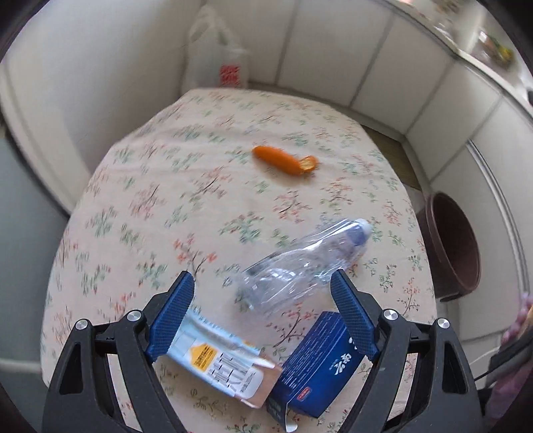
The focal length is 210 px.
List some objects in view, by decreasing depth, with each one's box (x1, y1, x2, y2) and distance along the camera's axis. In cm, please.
- orange carrot: [252, 146, 318, 175], 30.9 cm
- clear plastic bottle: [238, 219, 371, 314], 20.0 cm
- light blue plastic package: [167, 310, 281, 408], 15.8 cm
- blue cardboard box: [266, 311, 363, 432], 14.5 cm

